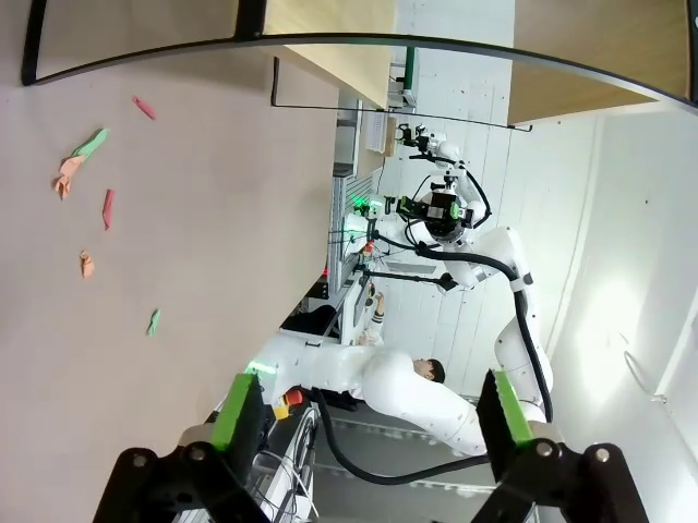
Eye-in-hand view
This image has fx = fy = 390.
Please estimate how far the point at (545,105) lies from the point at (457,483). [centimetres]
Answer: ~259.6cm
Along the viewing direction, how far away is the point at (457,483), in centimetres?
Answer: ~237.6cm
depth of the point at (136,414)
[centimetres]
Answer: ~32.0cm
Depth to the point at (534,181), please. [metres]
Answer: ~2.348m
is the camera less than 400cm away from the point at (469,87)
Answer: yes
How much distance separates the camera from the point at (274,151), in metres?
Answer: ~0.627m
